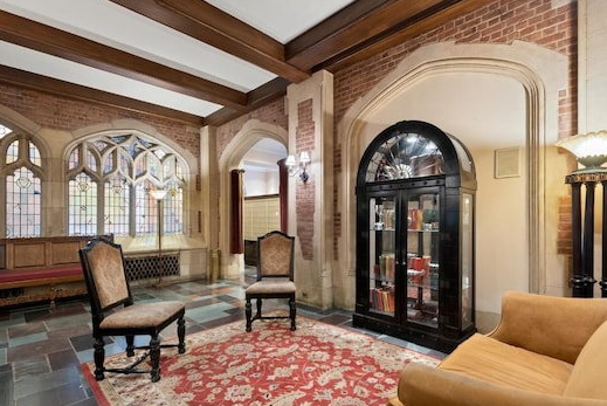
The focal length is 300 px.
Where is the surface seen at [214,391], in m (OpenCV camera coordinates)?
(-0.69, 1.48, 2.29)

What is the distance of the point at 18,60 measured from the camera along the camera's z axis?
468 centimetres

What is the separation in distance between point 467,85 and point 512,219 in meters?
1.53

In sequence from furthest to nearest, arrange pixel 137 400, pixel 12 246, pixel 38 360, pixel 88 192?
pixel 88 192 → pixel 12 246 → pixel 38 360 → pixel 137 400

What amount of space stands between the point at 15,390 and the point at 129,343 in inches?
31.9

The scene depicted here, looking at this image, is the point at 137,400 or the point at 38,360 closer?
the point at 137,400

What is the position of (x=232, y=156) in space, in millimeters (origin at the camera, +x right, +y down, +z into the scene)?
(-1580, -1022, 6869)

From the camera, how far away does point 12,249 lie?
15.6 ft

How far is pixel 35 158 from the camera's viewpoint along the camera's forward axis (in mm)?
5488

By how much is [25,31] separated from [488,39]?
5.22 metres

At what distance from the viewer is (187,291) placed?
18.8 ft

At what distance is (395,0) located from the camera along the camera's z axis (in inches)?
122

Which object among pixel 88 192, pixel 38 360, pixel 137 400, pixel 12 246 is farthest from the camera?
pixel 88 192

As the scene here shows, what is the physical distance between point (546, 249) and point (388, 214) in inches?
61.0

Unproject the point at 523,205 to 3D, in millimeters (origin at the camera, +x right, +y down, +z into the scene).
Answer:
(2202, 31, 2929)

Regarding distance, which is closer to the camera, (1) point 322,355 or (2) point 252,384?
(2) point 252,384

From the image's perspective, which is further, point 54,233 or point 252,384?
point 54,233

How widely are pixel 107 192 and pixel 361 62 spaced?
5501mm

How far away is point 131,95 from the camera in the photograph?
5.94m

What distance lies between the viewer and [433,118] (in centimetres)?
362

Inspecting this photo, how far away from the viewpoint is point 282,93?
5409 millimetres

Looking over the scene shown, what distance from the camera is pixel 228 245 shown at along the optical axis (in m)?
7.06

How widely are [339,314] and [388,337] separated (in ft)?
3.32
